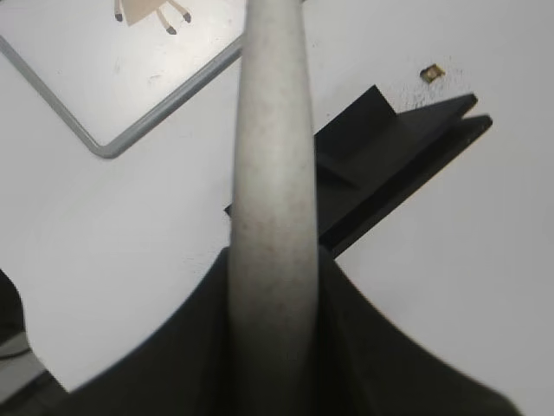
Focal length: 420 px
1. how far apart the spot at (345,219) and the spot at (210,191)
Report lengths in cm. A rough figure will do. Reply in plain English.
The straight-line distance between the spot at (345,219) and the spot at (210,191) is 14cm.
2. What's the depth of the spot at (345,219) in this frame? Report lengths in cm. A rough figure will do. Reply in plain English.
The image puts the spot at (345,219) at a depth of 24cm.
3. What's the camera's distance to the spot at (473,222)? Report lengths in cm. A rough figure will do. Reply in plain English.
In this image, the depth of the spot at (473,222) is roughly 37cm.
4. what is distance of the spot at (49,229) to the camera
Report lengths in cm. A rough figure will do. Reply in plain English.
From the lens, the spot at (49,229) is about 33cm away.
